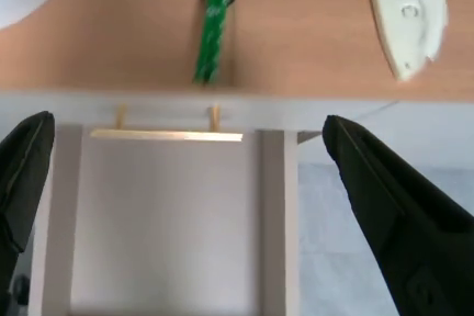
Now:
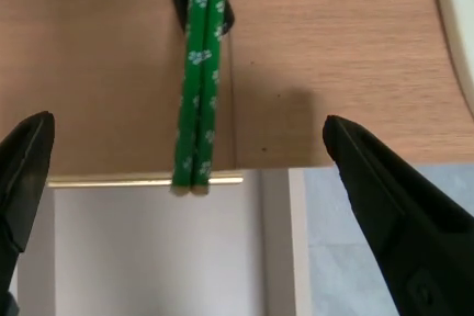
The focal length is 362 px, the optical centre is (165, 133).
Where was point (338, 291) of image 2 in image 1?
[334, 297]
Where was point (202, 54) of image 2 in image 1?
[215, 10]
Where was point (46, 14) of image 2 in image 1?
out of view
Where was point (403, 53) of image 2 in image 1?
[345, 23]
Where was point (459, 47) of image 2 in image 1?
[379, 19]
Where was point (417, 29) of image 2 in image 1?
[355, 8]
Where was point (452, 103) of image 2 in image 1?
[376, 56]
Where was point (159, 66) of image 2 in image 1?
[184, 24]
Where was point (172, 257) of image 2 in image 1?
[179, 235]
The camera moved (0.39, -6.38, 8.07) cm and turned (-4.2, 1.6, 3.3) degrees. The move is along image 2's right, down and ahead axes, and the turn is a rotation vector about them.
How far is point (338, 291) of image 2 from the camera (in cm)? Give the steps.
In image 1: (334, 297)
Lens distortion: small
With the camera's turn undone = (334, 297) rotated by (4.2, -1.6, -3.3) degrees = (325, 255)
Disparity in y = 255 - 291 = -36 px
Pixels from centre = 255 - 133 = 122 px
Depth = (focal length * move down - pixels from centre * move ahead) / disparity = (362 * (-6.38) - 122 * 8.07) / (-36) = (-2309.56 - 984.54) / (-36) = -3294.1 / (-36) = 91.5 cm
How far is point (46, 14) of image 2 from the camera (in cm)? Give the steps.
In image 1: out of view, so can't triangulate
Estimated depth ≈ 16.5 cm
